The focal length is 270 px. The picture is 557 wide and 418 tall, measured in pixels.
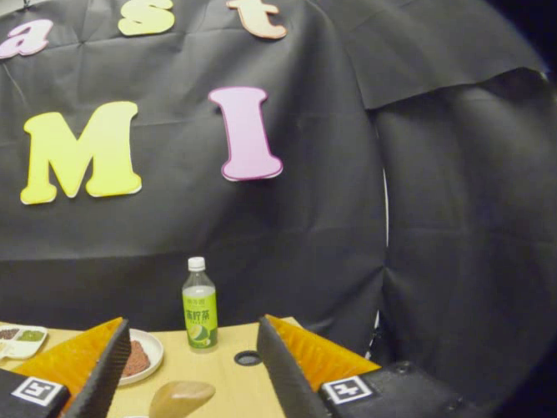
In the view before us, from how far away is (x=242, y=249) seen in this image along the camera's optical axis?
2.307 ft

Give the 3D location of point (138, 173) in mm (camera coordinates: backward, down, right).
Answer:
(-613, -110, -353)

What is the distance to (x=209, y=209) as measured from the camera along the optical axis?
2.184 ft

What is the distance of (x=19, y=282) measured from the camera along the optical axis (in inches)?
17.39

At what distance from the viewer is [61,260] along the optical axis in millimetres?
507

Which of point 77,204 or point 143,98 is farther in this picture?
point 143,98

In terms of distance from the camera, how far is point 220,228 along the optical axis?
0.680 metres

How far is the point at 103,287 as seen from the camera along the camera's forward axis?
0.553 metres

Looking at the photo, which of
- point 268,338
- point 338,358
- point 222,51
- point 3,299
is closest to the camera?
point 338,358

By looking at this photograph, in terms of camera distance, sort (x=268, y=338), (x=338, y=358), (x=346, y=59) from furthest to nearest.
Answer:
(x=346, y=59)
(x=268, y=338)
(x=338, y=358)

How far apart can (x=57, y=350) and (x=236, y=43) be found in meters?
0.950

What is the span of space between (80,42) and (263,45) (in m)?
0.617

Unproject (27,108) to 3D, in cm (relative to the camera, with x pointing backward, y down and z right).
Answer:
(-46.6, -36.8, -69.3)

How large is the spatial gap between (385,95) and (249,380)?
0.920 m

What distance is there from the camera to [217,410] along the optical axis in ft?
0.891

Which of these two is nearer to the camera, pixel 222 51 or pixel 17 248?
pixel 17 248

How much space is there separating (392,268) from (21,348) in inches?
41.18

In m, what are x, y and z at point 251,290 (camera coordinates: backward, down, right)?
(-0.715, 0.257, -0.066)

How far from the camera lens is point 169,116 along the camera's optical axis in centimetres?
65.2

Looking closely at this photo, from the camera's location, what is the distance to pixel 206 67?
0.693m

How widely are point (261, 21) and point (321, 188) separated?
71.9 cm

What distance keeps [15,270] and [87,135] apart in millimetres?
493

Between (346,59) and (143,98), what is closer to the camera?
(143,98)
